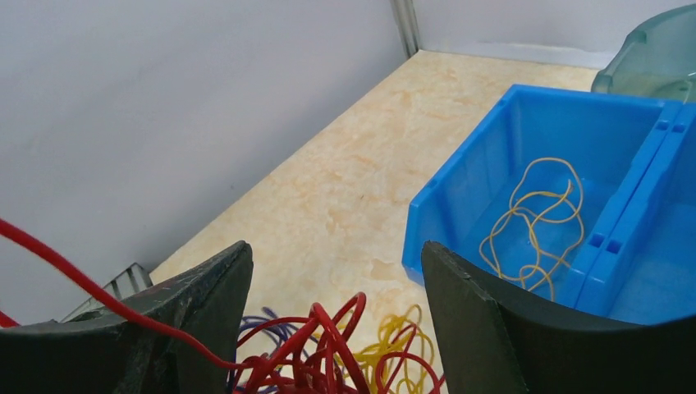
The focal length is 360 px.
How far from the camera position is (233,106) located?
2.055 ft

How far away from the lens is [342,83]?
752 millimetres

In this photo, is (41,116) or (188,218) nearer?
(41,116)

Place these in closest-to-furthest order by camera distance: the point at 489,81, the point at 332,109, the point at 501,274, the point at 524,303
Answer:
the point at 524,303 → the point at 501,274 → the point at 489,81 → the point at 332,109

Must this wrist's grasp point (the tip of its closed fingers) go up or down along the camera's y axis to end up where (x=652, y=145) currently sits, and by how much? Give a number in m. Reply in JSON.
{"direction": "up", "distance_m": 0.064}

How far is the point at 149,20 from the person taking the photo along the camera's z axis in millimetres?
506

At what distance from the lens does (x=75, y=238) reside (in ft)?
1.800

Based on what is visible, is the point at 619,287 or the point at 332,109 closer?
the point at 619,287

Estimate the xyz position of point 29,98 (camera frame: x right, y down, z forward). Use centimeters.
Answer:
(-41.6, -13.1, 45.8)

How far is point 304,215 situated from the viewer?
1.804ft

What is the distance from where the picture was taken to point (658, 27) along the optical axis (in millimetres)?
438

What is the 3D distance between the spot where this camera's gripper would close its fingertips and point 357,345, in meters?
0.267

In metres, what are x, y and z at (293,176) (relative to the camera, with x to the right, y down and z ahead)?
(-0.097, -0.041, 0.631)

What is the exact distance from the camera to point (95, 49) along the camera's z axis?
481mm

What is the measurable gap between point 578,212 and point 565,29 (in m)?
0.364

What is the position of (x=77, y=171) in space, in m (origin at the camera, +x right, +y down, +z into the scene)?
(-0.400, -0.041, 0.519)

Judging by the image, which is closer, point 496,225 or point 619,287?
point 619,287

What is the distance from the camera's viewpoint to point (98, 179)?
0.538 metres

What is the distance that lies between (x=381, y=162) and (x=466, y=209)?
202 mm

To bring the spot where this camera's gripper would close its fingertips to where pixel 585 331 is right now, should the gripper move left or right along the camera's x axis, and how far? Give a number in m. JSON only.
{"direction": "right", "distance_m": 0.039}

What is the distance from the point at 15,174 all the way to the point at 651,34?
0.847m

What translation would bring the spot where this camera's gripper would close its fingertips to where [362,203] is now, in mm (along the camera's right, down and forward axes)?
(25, -15, 375)

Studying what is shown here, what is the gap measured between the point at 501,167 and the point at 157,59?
20.22 inches

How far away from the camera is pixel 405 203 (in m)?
0.494

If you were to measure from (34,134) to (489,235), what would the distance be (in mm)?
604

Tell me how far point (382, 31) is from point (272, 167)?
1.250 feet

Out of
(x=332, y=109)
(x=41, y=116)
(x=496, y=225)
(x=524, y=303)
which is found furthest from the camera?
(x=332, y=109)
